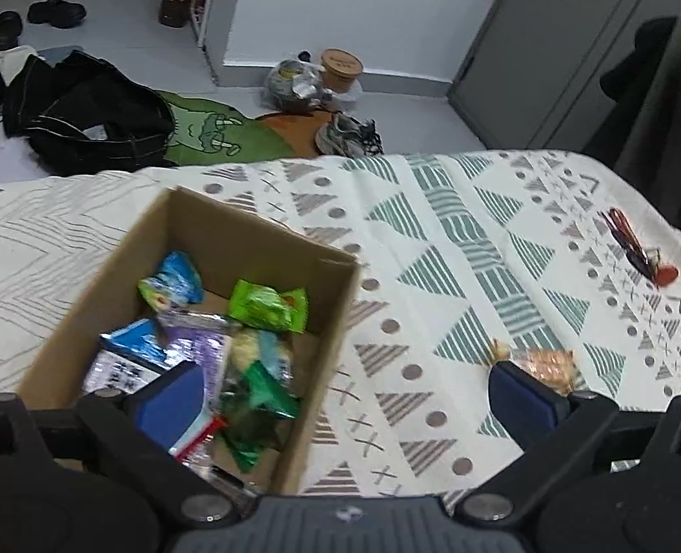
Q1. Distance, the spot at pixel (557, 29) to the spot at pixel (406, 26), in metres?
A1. 0.51

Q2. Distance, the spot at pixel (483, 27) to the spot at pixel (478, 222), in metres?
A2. 1.35

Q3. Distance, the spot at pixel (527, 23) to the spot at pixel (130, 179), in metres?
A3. 1.48

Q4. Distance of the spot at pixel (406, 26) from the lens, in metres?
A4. 1.45

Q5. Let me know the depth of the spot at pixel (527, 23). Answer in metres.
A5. 1.38

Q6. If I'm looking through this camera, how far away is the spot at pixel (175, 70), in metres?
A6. 1.36

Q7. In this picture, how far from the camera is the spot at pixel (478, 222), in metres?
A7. 0.56

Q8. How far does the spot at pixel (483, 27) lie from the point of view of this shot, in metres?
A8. 1.55

